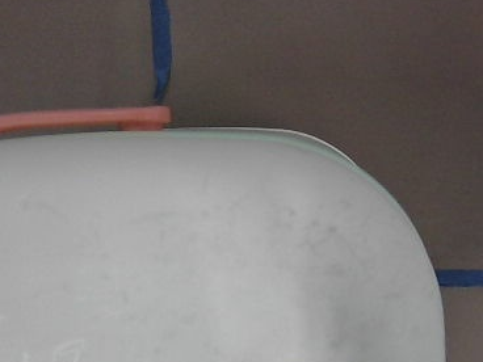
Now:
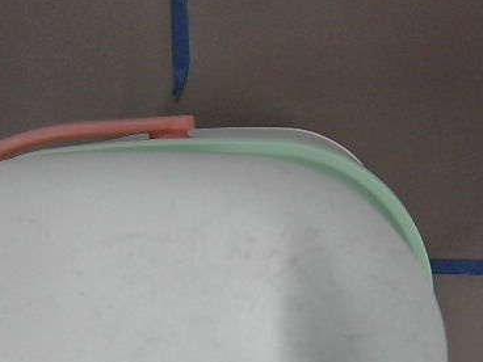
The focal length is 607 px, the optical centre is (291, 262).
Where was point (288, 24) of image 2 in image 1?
[276, 18]
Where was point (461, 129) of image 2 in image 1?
[467, 127]
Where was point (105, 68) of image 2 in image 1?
[81, 71]
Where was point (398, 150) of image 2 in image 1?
[399, 152]
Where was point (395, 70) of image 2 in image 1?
[394, 65]
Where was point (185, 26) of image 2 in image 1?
[166, 23]
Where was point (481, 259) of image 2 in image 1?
out of view
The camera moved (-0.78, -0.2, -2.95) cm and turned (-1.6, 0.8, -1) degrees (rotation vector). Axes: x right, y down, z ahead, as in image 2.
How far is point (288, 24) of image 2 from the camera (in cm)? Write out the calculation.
In image 1: (276, 18)
Lens distortion: small
Without the rotation = (276, 18) rotated by (1.6, -0.8, 1) degrees = (272, -2)
Parallax in y = -2 - 24 = -26 px
Pixels from centre = -2 - 262 = -264 px
Depth = (focal length * move down - pixels from centre * move ahead) / parallax = (607 * (-0.2) - (-264) * (-2.95)) / (-26) = (-121.4 - 778.8) / (-26) = -900.2 / (-26) = 34.6 cm
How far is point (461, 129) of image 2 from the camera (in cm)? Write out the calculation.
In image 1: (467, 127)
Lens distortion: small
Without the rotation = (467, 127) rotated by (1.6, -0.8, 1) degrees = (461, 113)
Parallax in y = 113 - 129 = -16 px
Pixels from centre = 113 - 262 = -149 px
Depth = (focal length * move down - pixels from centre * move ahead) / parallax = (607 * (-0.2) - (-149) * (-2.95)) / (-16) = (-121.4 - 439.55) / (-16) = -560.95 / (-16) = 35.1 cm
